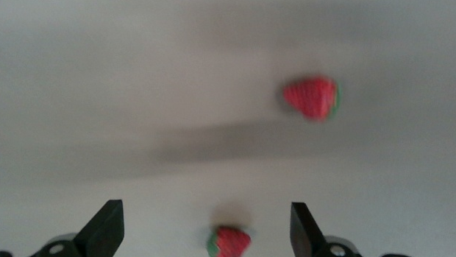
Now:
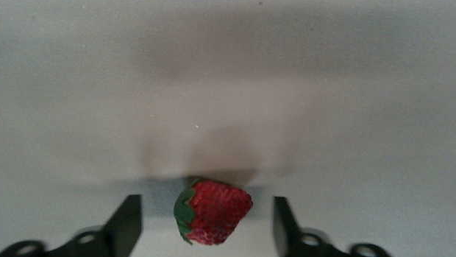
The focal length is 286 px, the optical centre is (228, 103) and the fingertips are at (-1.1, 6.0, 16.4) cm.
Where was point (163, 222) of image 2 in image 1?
[200, 254]
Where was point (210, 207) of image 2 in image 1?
[227, 245]
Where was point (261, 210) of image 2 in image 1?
[257, 245]
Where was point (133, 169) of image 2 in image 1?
[182, 223]
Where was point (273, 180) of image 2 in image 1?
[262, 227]
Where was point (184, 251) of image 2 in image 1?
out of view
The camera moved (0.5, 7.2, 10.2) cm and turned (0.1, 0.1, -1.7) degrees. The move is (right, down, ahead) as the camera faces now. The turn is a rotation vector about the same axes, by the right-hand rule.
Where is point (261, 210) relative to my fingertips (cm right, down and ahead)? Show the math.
Same point in image 1: (257, 245)
Lens distortion: small
With the camera's turn undone = (257, 245) rotated by (-0.1, -0.1, 1.7) degrees = (252, 246)
Shift in y = 246 - 210 = 36 px
Pixels from centre = 246 - 103 = 143 px
Depth = (focal length * move down - pixels from centre * move ahead) / shift = (286 * 7.2 - 143 * 10.2) / 36 = (2059.2 - 1458.6) / 36 = 600.6 / 36 = 16.7 cm
Right of the camera = (x - centre x) * depth / focal length = (261 - 228) * 16.7 / 286 = 1.9 cm
Down from the camera = (y - centre y) * depth / focal length = (210 - 103) * 16.7 / 286 = 6.2 cm
Offset = (right, down, depth) - fingertips = (1.9, 6.2, 16.7) - (-1.1, 6.0, 16.4) = (3.0, 0.2, 0.3) cm
Between the fingers? maybe
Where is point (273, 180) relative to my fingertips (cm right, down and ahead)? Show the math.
Same point in image 1: (262, 227)
Lens distortion: small
With the camera's turn undone = (262, 227) rotated by (-0.1, -0.1, 1.7) degrees = (258, 229)
Shift in y = 229 - 180 = 49 px
Pixels from centre = 229 - 103 = 126 px
Depth = (focal length * move down - pixels from centre * move ahead) / shift = (286 * 7.2 - 126 * 10.2) / 49 = (2059.2 - 1285.2) / 49 = 774 / 49 = 15.8 cm
Right of the camera = (x - centre x) * depth / focal length = (273 - 228) * 15.8 / 286 = 2.5 cm
Down from the camera = (y - centre y) * depth / focal length = (180 - 103) * 15.8 / 286 = 4.3 cm
Offset = (right, down, depth) - fingertips = (2.5, 4.3, 15.8) - (-1.1, 6.0, 16.4) = (3.6, -1.7, -0.6) cm
Between the fingers? maybe
